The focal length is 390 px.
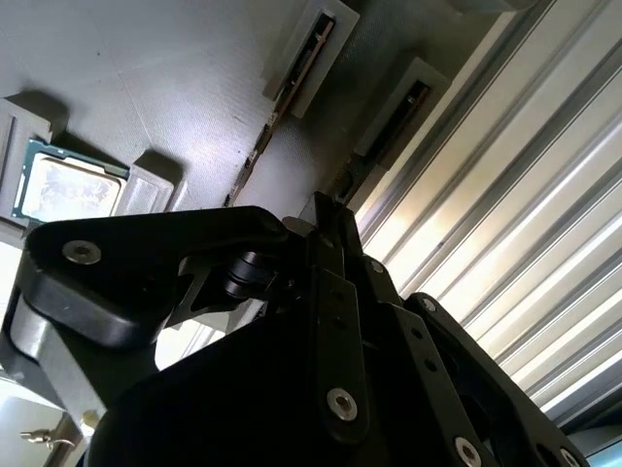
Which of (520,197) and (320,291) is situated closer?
(320,291)

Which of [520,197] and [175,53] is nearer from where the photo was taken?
[175,53]

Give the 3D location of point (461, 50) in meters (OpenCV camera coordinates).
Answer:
(0.055, -0.066, 0.138)

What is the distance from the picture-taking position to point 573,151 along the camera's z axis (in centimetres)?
16.3

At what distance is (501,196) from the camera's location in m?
0.173

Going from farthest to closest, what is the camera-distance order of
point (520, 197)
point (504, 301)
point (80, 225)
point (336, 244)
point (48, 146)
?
point (504, 301)
point (520, 197)
point (48, 146)
point (336, 244)
point (80, 225)

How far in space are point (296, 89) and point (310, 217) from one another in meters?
0.045

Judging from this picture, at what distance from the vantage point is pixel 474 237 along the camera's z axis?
0.601ft

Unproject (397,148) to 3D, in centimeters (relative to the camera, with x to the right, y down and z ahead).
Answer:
(3.0, -2.9, 13.1)

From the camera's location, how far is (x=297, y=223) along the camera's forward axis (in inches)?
4.99

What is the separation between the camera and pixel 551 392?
0.241 meters

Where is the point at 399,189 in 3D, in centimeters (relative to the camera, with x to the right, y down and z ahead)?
(4.0, -1.9, 17.0)

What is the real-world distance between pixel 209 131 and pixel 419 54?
0.273ft

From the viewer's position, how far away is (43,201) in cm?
15.2

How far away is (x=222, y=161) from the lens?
15.6cm

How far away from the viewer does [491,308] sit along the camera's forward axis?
0.206 m

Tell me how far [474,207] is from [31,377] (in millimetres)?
169

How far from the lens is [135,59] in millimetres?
136

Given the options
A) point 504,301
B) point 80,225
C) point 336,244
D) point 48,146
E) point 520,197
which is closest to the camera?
point 80,225

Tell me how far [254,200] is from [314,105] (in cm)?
4.7

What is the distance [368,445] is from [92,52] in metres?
0.150

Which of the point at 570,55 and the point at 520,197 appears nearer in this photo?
the point at 570,55

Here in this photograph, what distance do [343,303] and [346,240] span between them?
0.040m
